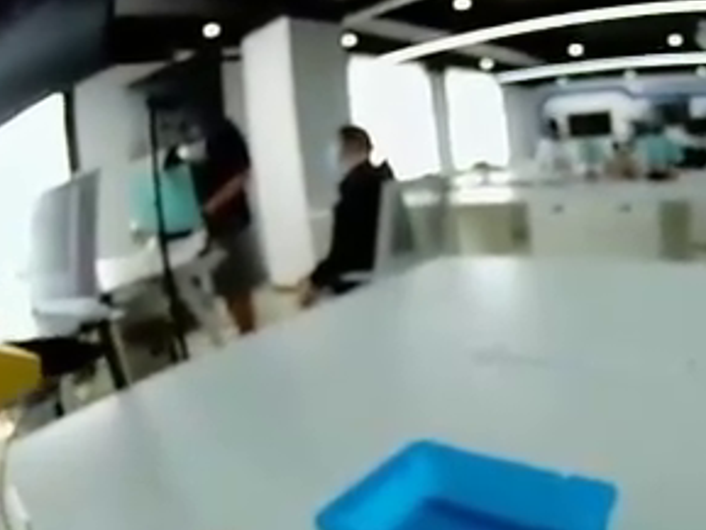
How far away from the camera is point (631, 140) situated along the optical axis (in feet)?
14.711

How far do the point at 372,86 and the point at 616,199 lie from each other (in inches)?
113.58

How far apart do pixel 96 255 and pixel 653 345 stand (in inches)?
36.22

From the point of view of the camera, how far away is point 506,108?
4.901 m

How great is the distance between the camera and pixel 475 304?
927 mm

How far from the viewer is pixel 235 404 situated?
2.166ft

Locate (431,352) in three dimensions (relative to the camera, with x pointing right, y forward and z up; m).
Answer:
(0.110, 0.730, -0.126)

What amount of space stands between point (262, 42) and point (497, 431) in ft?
13.974

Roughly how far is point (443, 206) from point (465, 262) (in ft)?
2.948

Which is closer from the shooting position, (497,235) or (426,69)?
(497,235)

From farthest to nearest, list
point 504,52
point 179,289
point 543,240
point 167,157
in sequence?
1. point 504,52
2. point 543,240
3. point 179,289
4. point 167,157

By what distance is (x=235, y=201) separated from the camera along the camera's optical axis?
8.915ft

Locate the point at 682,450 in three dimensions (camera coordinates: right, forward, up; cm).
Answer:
(28.4, 36.8, -16.6)

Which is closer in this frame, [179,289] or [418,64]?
[179,289]

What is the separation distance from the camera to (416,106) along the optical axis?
16.318 ft

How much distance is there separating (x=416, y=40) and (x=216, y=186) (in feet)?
9.870

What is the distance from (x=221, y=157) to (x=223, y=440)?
2267 millimetres

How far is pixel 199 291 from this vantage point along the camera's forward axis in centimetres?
260.2

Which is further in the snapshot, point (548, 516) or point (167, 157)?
point (167, 157)

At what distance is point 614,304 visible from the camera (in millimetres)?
792

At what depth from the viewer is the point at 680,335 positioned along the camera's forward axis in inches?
24.01

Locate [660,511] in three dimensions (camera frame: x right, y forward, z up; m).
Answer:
(0.221, 0.305, -0.187)

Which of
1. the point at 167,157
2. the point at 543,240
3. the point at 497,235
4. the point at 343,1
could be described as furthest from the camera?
the point at 343,1
